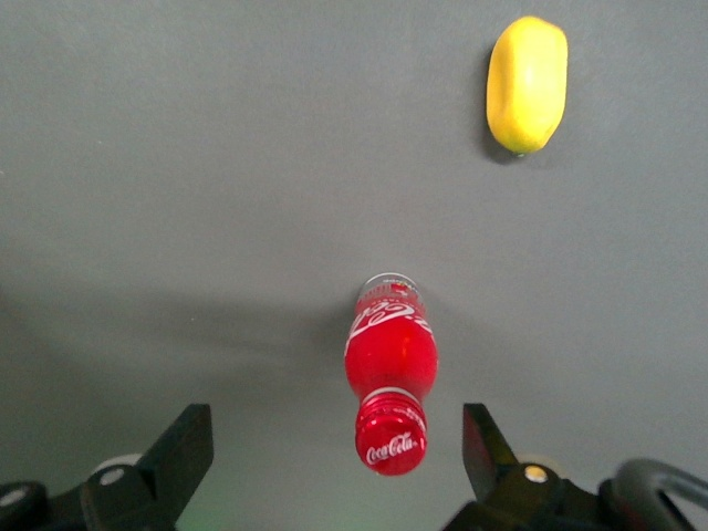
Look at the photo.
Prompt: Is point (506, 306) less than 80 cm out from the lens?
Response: Yes

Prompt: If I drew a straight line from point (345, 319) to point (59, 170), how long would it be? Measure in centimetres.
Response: Roughly 25 cm

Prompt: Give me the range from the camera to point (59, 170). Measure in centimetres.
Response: Roughly 33 cm

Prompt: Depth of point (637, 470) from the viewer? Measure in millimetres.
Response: Roughly 361 mm

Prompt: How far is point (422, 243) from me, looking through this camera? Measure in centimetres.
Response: Roughly 33 cm

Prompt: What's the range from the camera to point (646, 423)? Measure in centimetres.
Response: Roughly 35 cm

